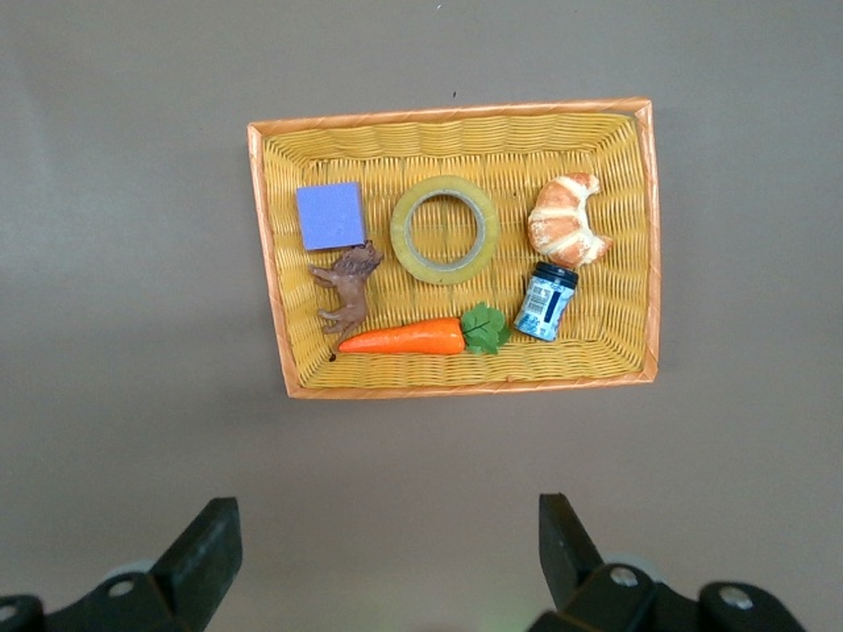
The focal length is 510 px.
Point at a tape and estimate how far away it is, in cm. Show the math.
Pixel: (457, 270)
Endpoints: (406, 268), (483, 190)
Apparent size = sqrt((483 - 406)**2 + (268 - 190)**2) = 110 px
True size ~ 11.0 cm
Distance = focal length * true size / apparent size = 510 * 11.0 / 110 = 51.0 cm
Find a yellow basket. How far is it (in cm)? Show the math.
Pixel: (505, 148)
Endpoints: (265, 263), (658, 239)
Apparent size = sqrt((658 - 265)**2 + (263 - 239)**2) = 394 px
True size ~ 39.5 cm
Distance = focal length * true size / apparent size = 510 * 39.5 / 394 = 51.1 cm
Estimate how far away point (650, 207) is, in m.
0.50
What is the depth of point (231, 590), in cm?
64.7
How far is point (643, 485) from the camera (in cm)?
61.8
